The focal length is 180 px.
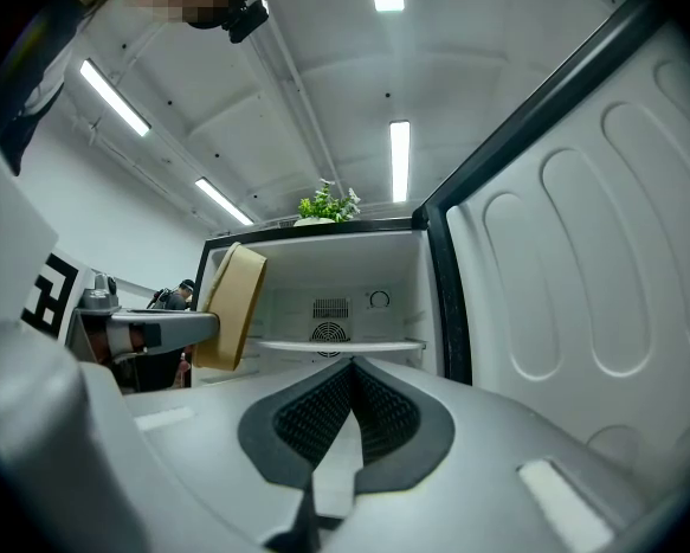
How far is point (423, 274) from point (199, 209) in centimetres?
410.0

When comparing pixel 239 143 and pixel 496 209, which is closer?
pixel 496 209

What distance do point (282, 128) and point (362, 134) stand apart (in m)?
1.11

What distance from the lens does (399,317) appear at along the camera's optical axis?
1.291 ft

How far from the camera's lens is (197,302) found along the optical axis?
0.26 meters

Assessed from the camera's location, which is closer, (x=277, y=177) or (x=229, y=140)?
(x=229, y=140)

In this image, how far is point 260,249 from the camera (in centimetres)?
28.8

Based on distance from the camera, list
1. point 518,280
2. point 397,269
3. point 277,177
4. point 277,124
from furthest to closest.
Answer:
point 277,177 → point 277,124 → point 397,269 → point 518,280

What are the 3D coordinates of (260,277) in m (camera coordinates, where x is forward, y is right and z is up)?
(0.202, -0.099, -0.002)

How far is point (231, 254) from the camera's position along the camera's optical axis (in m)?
0.20

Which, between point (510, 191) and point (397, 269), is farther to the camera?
point (397, 269)

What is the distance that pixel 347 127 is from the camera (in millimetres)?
2013

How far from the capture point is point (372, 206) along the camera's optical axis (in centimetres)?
292.3

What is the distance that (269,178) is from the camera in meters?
2.70

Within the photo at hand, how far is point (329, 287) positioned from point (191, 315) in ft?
1.07

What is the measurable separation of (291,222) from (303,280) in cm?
317.7

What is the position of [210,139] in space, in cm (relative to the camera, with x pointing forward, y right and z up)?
(185.0, -197.5, 195.7)

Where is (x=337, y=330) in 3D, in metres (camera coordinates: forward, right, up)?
(0.408, -0.017, -0.127)

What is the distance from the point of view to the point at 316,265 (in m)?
0.34

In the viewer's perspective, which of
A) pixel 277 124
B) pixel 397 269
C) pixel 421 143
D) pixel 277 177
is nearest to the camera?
pixel 397 269

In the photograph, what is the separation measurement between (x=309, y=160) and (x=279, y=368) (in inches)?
109.12

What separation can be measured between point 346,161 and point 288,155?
90.4 centimetres

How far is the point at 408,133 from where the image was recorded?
137.1 cm
